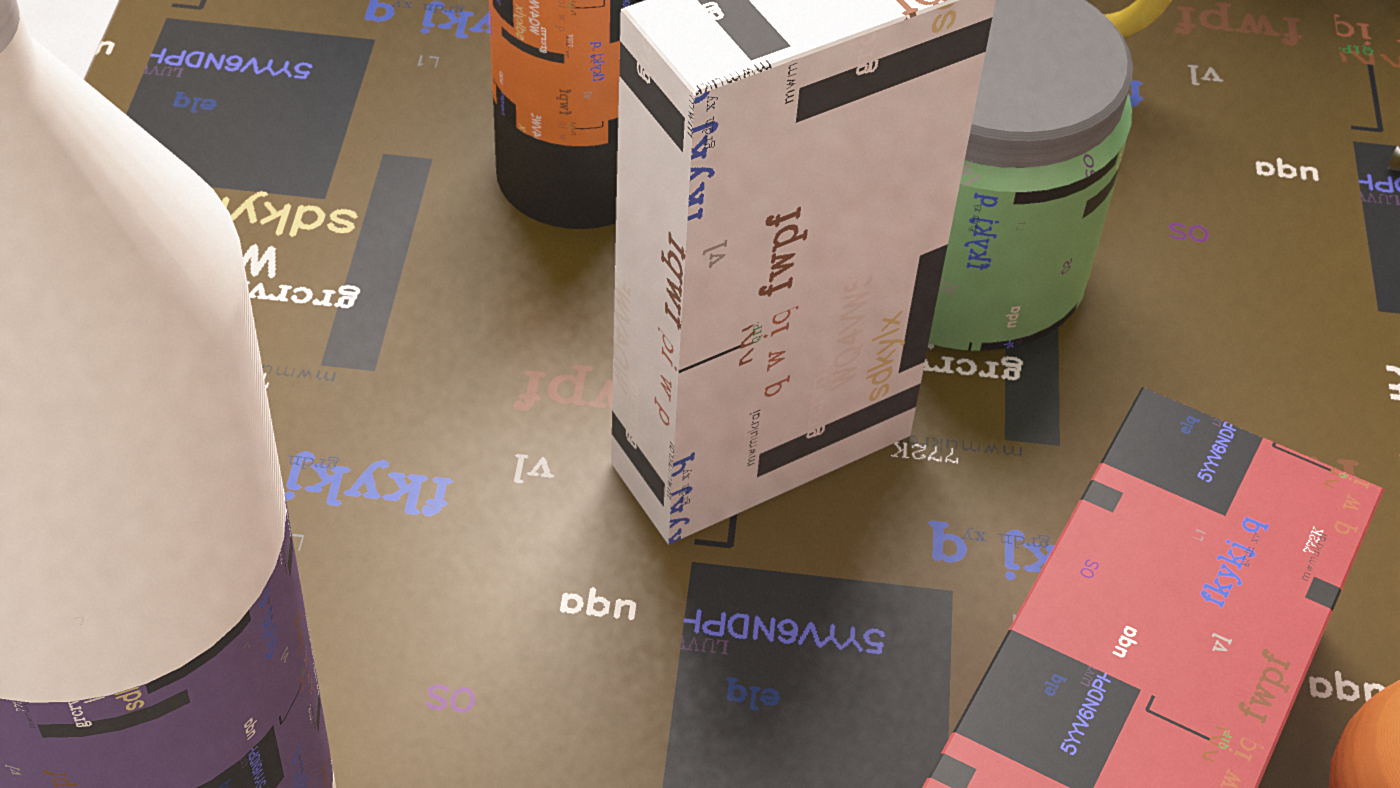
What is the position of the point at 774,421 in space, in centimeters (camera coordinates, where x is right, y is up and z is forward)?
(2.3, -0.8, 62.7)

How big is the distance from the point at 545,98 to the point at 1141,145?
0.764ft

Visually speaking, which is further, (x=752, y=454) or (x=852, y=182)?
(x=752, y=454)

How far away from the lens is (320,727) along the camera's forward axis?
20.28 inches

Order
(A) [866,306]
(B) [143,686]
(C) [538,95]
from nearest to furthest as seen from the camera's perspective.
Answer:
(B) [143,686]
(A) [866,306]
(C) [538,95]

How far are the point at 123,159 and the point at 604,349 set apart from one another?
337mm

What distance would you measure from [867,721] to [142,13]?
1.327ft

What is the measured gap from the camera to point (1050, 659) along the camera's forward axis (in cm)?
54.2

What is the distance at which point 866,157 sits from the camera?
55.8 centimetres

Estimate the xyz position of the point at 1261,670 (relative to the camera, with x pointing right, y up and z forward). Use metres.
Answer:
(0.147, -0.073, 0.543)

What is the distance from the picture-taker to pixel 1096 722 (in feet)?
1.74

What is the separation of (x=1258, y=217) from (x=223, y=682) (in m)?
0.45

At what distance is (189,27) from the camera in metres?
0.79

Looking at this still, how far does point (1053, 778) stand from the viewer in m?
0.52

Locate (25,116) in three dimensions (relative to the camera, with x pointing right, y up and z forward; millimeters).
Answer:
(-113, 47, 348)

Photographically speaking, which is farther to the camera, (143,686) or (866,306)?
(866,306)

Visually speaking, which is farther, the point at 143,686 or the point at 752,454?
the point at 752,454

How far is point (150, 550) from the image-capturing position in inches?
15.63

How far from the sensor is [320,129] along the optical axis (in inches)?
29.87

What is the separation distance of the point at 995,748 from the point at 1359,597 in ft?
0.59

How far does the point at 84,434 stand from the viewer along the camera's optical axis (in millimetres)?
366

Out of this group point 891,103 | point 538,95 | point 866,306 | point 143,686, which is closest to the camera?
point 143,686

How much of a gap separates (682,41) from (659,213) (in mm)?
54
